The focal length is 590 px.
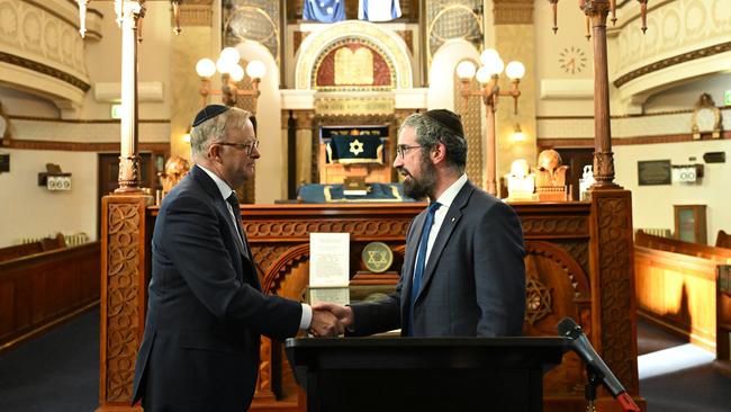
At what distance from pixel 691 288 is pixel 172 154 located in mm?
9697

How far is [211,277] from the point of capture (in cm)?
197

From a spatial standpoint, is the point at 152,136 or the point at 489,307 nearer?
the point at 489,307

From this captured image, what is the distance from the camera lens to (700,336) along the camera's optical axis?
6566 mm

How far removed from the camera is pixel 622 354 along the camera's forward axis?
160 inches

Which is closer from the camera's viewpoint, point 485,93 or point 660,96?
point 485,93

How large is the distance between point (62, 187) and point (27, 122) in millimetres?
1441

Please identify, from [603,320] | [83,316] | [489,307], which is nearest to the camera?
[489,307]

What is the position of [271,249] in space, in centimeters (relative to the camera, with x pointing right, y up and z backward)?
(-65, -30, -413)

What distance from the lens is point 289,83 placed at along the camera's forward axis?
45.5ft

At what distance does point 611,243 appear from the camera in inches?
161

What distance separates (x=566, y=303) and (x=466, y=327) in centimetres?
256

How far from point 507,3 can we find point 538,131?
2.80 meters

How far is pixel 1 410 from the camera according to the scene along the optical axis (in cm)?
461

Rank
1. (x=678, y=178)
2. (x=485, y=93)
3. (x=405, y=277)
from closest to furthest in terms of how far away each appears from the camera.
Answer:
1. (x=405, y=277)
2. (x=485, y=93)
3. (x=678, y=178)

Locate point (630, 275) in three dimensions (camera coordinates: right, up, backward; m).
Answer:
(1.82, -0.47, -4.08)

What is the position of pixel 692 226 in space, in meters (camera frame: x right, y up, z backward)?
(6.53, -0.42, -11.89)

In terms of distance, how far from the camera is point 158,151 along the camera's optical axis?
1270 cm

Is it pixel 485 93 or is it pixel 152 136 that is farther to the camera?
pixel 152 136

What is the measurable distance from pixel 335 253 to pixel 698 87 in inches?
431

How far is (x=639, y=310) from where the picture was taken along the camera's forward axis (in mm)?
8352

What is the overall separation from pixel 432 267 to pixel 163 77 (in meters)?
12.0

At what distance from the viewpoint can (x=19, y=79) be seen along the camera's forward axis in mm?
9828
